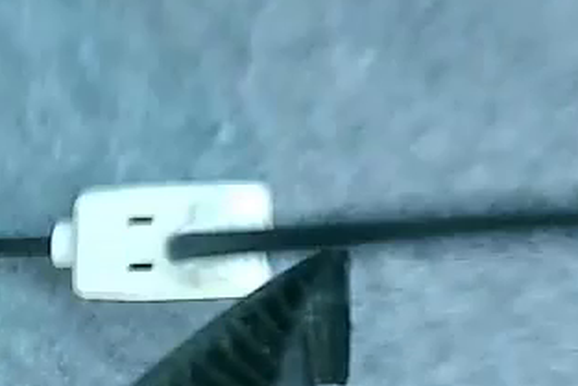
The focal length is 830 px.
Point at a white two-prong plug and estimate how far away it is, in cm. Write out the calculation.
Location: (119, 231)
Opposite edges: (161, 185), (161, 300)
Size in pixels = 300 − 185 = 115 px
Actual size ≈ 3.0 cm
Distance = focal length × actual size ÷ size in pixels = 830 × 3.0 ÷ 115 = 21.7 cm
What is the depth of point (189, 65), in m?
0.231
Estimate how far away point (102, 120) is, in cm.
23.1
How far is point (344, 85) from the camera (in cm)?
23.6
